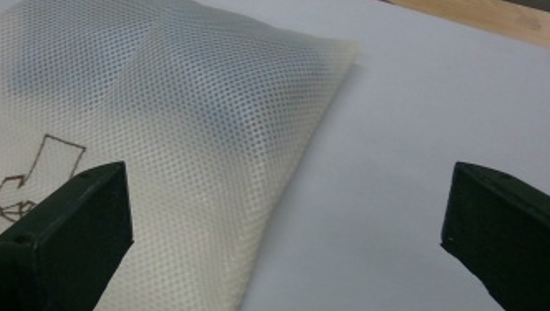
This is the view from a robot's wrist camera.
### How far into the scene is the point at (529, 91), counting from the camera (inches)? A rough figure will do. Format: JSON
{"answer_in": 12}

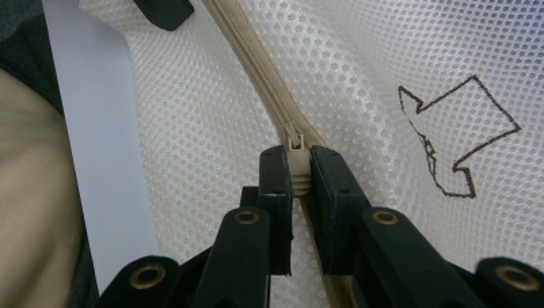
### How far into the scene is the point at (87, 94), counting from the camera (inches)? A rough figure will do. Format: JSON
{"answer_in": 7}

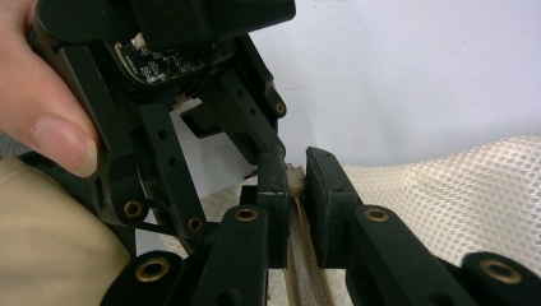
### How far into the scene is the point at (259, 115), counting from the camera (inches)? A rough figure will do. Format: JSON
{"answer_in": 5}

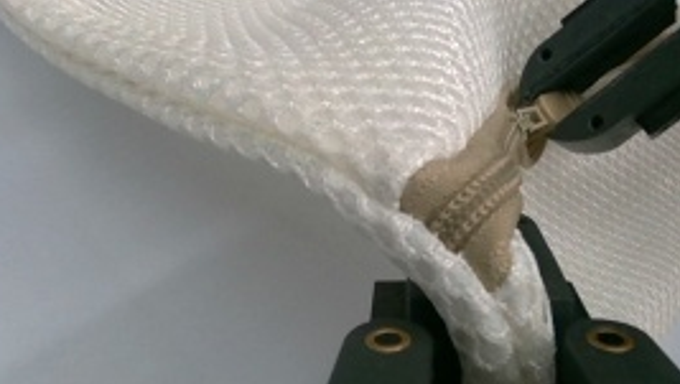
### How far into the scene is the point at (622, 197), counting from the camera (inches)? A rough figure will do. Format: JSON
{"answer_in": 7}

